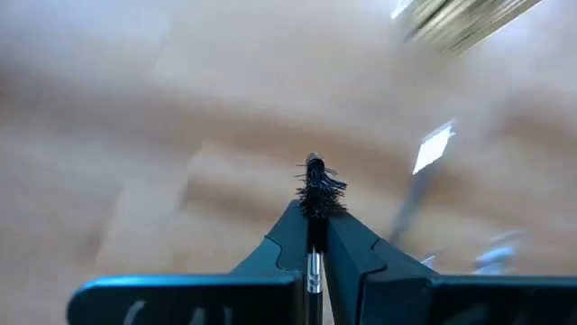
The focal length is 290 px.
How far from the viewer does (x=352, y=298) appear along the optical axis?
0.07 meters

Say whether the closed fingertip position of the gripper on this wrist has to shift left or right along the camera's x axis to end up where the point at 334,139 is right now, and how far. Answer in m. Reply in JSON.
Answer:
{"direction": "right", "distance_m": 0.023}

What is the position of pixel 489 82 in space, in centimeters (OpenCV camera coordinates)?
(17.5, -7.3, 25.4)

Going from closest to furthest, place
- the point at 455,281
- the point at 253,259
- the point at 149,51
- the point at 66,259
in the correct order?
the point at 455,281, the point at 253,259, the point at 66,259, the point at 149,51

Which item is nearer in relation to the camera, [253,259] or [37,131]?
[253,259]

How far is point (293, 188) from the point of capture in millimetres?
215

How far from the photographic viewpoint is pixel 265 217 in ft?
0.69

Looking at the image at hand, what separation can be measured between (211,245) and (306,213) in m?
0.13

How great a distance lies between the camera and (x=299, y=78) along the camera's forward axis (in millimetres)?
225

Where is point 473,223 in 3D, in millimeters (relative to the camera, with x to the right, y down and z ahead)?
(149, 47, 236)

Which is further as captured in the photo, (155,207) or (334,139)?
(334,139)

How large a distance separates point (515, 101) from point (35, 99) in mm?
376

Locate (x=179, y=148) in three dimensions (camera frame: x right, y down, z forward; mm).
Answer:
(-78, -12, 205)

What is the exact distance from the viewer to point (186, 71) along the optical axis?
211mm

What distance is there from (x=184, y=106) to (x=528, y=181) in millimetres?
290

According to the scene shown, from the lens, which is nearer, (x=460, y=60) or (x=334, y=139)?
(x=334, y=139)

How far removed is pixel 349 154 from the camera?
0.23m

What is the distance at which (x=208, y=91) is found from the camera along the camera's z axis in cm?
21.3

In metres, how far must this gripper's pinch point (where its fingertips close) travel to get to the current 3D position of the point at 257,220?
0.11

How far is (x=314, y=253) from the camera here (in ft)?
0.30

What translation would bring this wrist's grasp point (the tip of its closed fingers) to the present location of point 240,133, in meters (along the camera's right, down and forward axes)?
(-0.047, -0.043, 0.103)

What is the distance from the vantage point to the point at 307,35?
231 mm

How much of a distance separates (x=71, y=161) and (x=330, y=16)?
218mm

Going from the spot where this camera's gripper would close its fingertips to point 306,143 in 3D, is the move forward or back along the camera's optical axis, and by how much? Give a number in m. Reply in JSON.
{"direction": "forward", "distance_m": 0.111}

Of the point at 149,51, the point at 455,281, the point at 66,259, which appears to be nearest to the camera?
the point at 455,281

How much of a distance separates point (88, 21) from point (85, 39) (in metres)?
0.01

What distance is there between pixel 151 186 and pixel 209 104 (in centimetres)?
7.0
